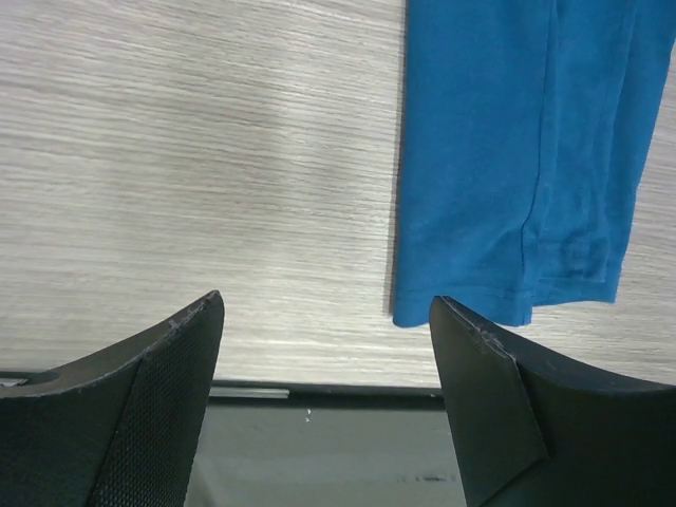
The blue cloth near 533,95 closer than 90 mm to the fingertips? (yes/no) no
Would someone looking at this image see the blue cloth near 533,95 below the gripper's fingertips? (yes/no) no
